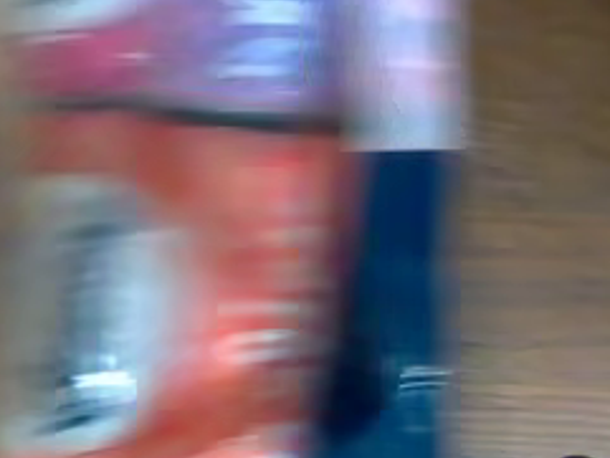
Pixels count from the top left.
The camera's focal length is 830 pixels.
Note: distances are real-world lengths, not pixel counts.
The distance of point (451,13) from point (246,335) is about 111mm.
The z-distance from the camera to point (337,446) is 118mm.
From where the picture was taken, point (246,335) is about 113mm away.
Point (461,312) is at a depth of 195mm.
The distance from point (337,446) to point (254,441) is 12mm.
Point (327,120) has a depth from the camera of 116mm.
